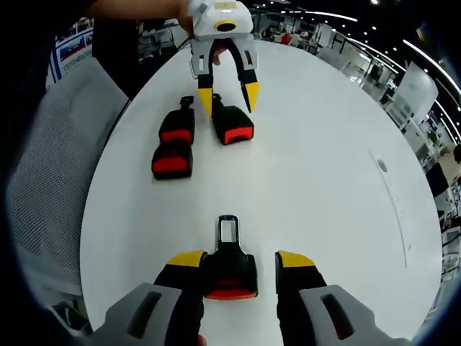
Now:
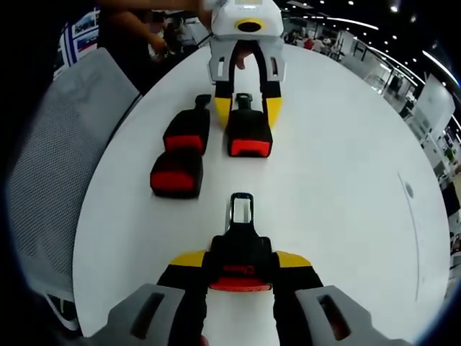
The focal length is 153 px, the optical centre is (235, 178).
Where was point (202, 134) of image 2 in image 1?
[190, 128]
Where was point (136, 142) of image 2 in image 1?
[132, 140]
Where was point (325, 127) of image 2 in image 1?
[297, 114]
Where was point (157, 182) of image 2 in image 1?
[157, 166]
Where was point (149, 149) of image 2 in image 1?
[144, 145]
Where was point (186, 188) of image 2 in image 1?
[182, 168]
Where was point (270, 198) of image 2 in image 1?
[249, 174]
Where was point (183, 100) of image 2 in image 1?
[169, 102]
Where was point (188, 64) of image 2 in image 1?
[170, 67]
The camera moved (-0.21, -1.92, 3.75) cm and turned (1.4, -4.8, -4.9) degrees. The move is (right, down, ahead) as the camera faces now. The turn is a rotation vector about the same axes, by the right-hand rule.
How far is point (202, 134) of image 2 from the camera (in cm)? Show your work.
Same point in image 1: (190, 128)
Lens distortion: small
Without the rotation = (190, 128) rotated by (-1.4, 4.8, 4.9) degrees = (208, 130)
Disparity in x = 208 - 202 = 6 px, too small to triangulate
Depth by eye ≈ 16.7 cm
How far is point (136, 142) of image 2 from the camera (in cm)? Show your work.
Same point in image 1: (132, 140)
Lens distortion: too large to triangulate
Depth by eye ≈ 20.2 cm
